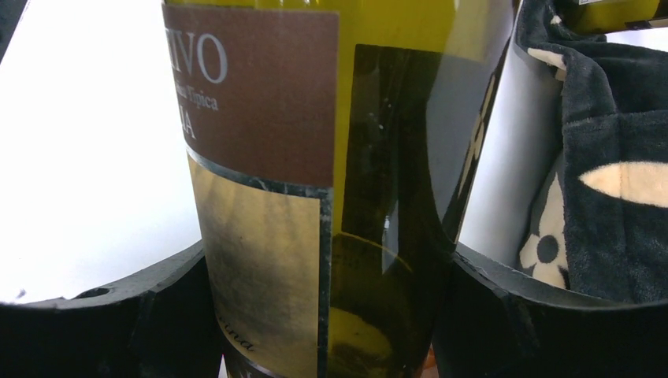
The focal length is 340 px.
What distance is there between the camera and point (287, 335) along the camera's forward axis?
0.079m

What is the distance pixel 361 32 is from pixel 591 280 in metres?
0.327

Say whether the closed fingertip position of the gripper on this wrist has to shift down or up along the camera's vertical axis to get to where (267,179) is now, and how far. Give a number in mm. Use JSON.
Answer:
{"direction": "up", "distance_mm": 19}

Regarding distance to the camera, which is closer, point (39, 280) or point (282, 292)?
point (282, 292)

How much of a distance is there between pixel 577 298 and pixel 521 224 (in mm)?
430

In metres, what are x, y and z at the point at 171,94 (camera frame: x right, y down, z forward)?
(-0.108, -0.064, 0.227)

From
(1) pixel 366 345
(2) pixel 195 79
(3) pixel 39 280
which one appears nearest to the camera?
(2) pixel 195 79

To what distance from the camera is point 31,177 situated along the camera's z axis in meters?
0.205

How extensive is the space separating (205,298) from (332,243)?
0.055 m

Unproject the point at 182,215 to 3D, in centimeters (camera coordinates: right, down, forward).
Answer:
(-11.1, 1.9, 25.1)

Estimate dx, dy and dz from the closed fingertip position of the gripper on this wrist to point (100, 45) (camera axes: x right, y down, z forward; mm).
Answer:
(-138, -104, 54)

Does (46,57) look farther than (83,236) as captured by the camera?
No

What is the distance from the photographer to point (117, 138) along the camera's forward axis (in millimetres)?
220

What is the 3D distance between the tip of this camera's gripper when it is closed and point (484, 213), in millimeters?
318

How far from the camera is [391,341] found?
0.267ft

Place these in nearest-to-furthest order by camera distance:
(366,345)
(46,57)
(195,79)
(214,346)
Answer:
(195,79) → (366,345) → (214,346) → (46,57)

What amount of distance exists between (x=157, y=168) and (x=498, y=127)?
343 millimetres

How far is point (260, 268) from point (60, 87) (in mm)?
210

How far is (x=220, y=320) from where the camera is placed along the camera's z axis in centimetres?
9.8

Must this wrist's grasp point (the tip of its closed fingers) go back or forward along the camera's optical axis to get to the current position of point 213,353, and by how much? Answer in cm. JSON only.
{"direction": "back", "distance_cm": 4.2}

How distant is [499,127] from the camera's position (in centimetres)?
37.9

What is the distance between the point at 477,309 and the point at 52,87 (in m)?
0.248

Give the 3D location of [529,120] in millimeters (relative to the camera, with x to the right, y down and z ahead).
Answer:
(233, -82, 399)

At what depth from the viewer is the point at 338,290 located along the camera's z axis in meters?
0.071

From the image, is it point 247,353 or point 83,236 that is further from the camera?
point 83,236

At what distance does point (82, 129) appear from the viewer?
21.0cm

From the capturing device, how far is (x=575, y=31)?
352 millimetres
